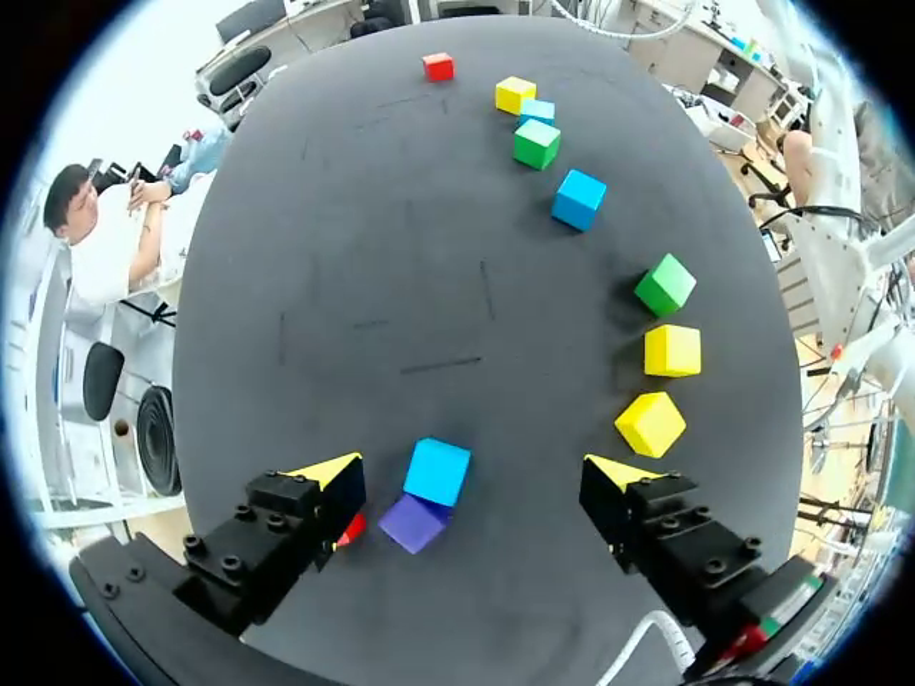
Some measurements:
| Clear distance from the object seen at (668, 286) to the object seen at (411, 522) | 190mm |
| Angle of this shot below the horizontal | 77° |
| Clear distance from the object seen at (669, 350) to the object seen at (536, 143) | 154mm |
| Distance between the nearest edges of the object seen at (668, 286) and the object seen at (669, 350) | 14mm |
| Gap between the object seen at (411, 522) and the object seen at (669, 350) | 155mm |
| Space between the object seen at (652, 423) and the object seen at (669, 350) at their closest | 14mm |
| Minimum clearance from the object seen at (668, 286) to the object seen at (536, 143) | 119mm |
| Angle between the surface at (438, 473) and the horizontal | 5° |
